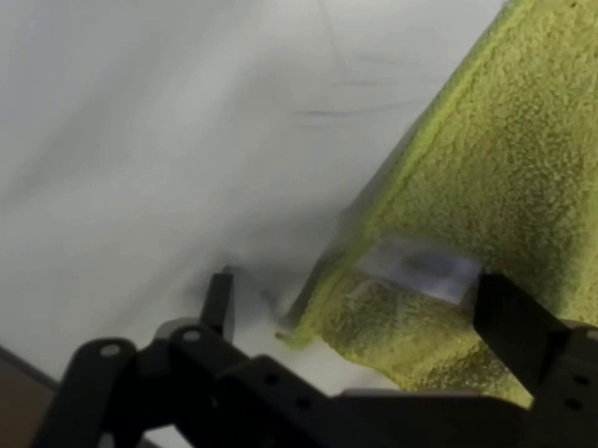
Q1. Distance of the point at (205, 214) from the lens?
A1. roughly 15.7 cm

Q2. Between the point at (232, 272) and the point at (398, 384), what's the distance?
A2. roughly 7.5 cm

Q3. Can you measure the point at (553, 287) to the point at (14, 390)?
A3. roughly 19.5 cm

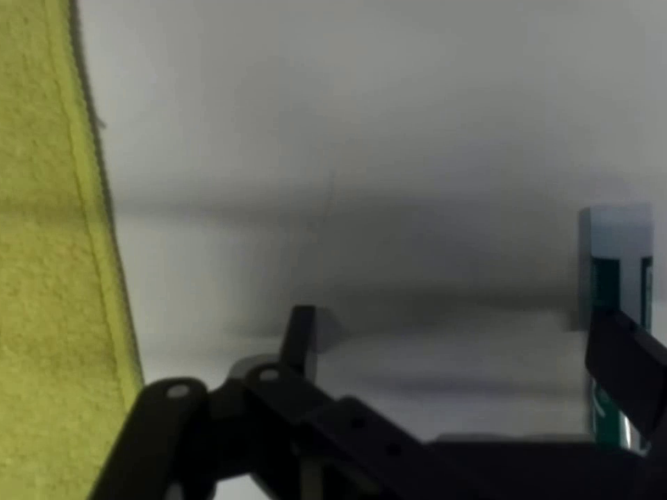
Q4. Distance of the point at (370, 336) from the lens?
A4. roughly 17.1 cm

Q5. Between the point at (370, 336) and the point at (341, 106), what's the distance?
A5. roughly 7.6 cm

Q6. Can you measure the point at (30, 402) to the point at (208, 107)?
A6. roughly 10.6 cm

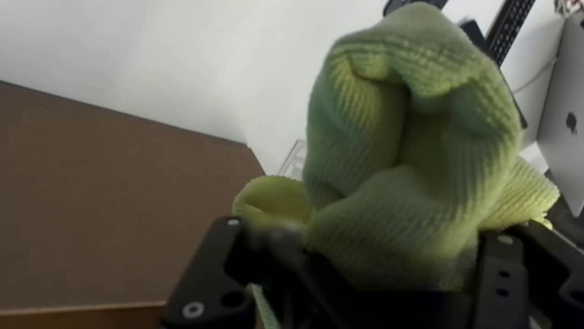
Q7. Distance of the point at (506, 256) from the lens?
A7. roughly 10.2 cm

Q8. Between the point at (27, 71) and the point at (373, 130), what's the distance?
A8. roughly 39.0 cm

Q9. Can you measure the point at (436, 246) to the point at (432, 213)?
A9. roughly 0.9 cm

